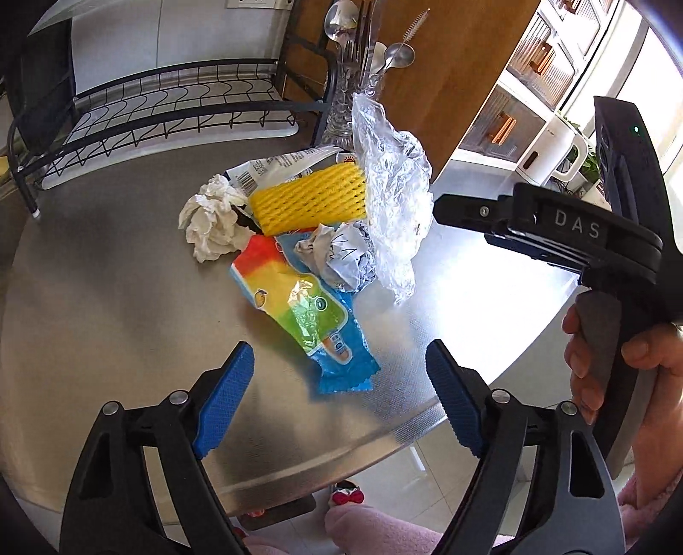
1. What is the depth value of the spot at pixel [161, 211]? Measure in centimeters. No need to be exact.
21 cm.
2. Which is at less depth: the spot at pixel [205, 447] or the spot at pixel [376, 455]?
The spot at pixel [205, 447].
3. What distance is the spot at pixel [464, 335] from the camera at? Measure in centimeters. No need to be exact.
23 cm.
4. Checking: how far is the spot at pixel [464, 335] from the spot at pixel [161, 211]? Measure in centimeters. No need to be exact.
32 cm.
5. How far back from the lens is the spot at pixel [142, 174]? Measure in centimeters. No need to be exact.
22 cm.
6. What is the distance between the spot at pixel [278, 312] and the spot at pixel [523, 323], measured point to point? Measure in centimeters. No need to be exact.
29 cm.
